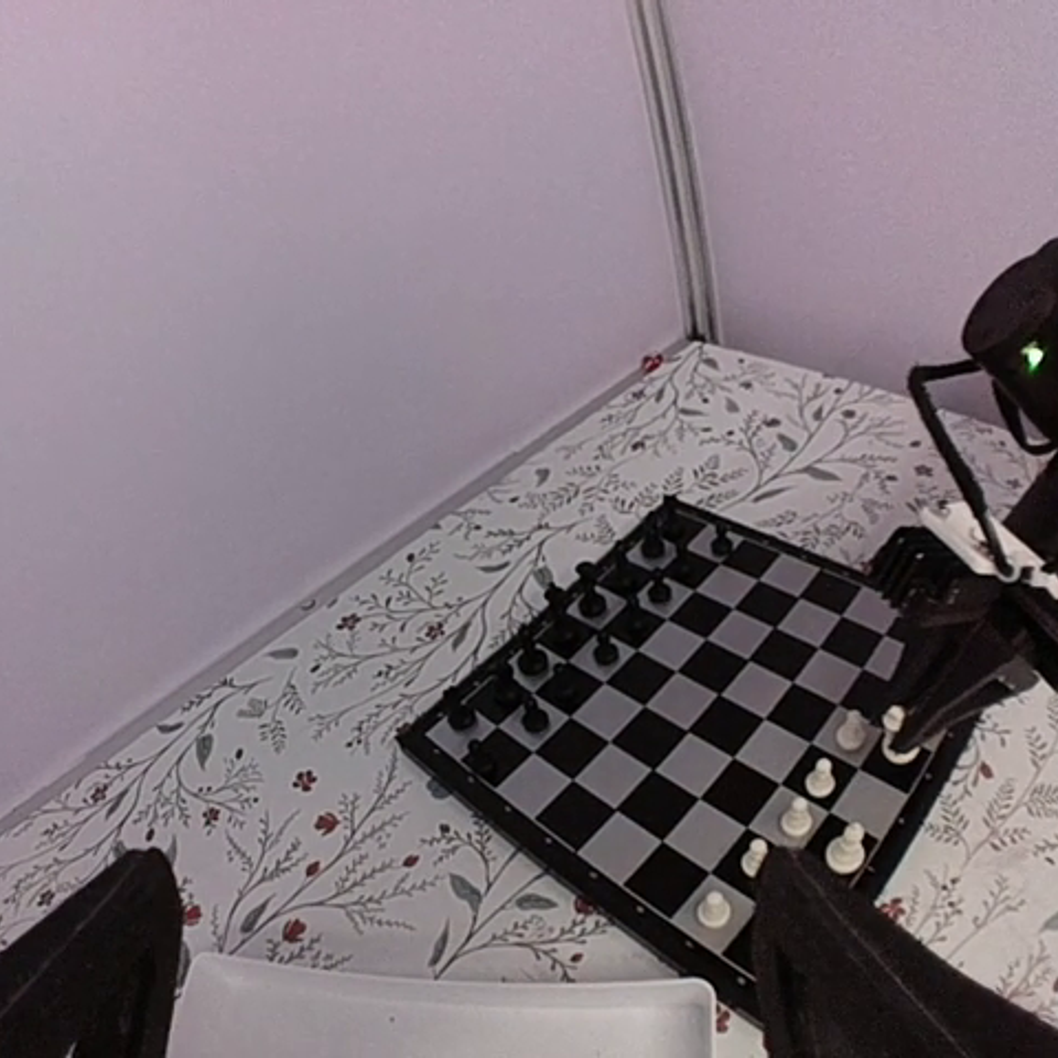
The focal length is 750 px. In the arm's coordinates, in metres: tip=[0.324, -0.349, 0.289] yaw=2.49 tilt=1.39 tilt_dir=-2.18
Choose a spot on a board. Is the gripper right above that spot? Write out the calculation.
Board: pixel (673, 754)
Going straight down, the gripper lands: below the image
Gap right in the image: about 0.056 m
Gap up in the image: about 0.195 m
Image right, in the arm's axes = (cos(yaw), sin(yaw)) = (cos(2.49), sin(2.49)) = (-0.795, 0.606)
Image up, in the arm's axes = (-sin(yaw), cos(yaw)) = (-0.606, -0.795)
Move = gap right * image right + gap up * image up = 0.056 * (-0.795, 0.606) + 0.195 * (-0.606, -0.795) = (-0.163, -0.121) m
Target = tip + move = (0.324, -0.349) + (-0.163, -0.121) = (0.161, -0.470) m
Length of the move = sqrt((-0.163)^2 + (-0.121)^2) = 0.203 m
Lined up (within 0.02 m)? 0.203 >= 0.02, so no
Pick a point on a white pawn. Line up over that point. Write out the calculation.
White pawn: pixel (845, 849)
Going straight down, the gripper lands: below the image
Gap right in the image: about 0.129 m
Gap up in the image: about 0.108 m
Image right, in the arm's axes = (cos(yaw), sin(yaw)) = (cos(2.49), sin(2.49)) = (-0.795, 0.606)
Image up, in the arm's axes = (-sin(yaw), cos(yaw)) = (-0.606, -0.795)
Move = gap right * image right + gap up * image up = 0.129 * (-0.795, 0.606) + 0.108 * (-0.606, -0.795) = (-0.168, -0.008) m
Target = tip + move = (0.324, -0.349) + (-0.168, -0.008) = (0.156, -0.357) m
Length of the move = sqrt((-0.168)^2 + (-0.008)^2) = 0.168 m
Lined up before the move (within 0.02 m)? 0.168 >= 0.02, so no
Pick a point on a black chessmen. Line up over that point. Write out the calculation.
Black chessmen: pixel (594, 605)
Going straight down, the gripper lands: below the image
Gap right in the image: about 0.027 m
Gap up in the image: about 0.317 m
Image right, in the arm's axes = (cos(yaw), sin(yaw)) = (cos(2.49), sin(2.49)) = (-0.795, 0.606)
Image up, in the arm's axes = (-sin(yaw), cos(yaw)) = (-0.606, -0.795)
Move = gap right * image right + gap up * image up = 0.027 * (-0.795, 0.606) + 0.317 * (-0.606, -0.795) = (-0.214, -0.236) m
Target = tip + move = (0.324, -0.349) + (-0.214, -0.236) = (0.110, -0.585) m
Length of the move = sqrt((-0.214)^2 + (-0.236)^2) = 0.319 m
Lined up before the move (within 0.02 m)? 0.319 >= 0.02, so no
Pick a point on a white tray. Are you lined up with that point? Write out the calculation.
White tray: pixel (245, 1008)
Going straight down, the gripper lands: below the image
Gap right in the image: about -0.191 m
Gap up in the image: about 0.071 m
Image right, in the arm's axes = (cos(yaw), sin(yaw)) = (cos(2.49), sin(2.49)) = (-0.795, 0.606)
Image up, in the arm's axes = (-sin(yaw), cos(yaw)) = (-0.606, -0.795)
Move = gap right * image right + gap up * image up = -0.191 * (-0.795, 0.606) + 0.071 * (-0.606, -0.795) = (0.109, -0.172) m
Target = tip + move = (0.324, -0.349) + (0.109, -0.172) = (0.433, -0.521) m
Length of the move = sqrt(0.109^2 + (-0.172)^2) = 0.204 m
Lined up (within 0.02 m)? 0.204 >= 0.02, so no
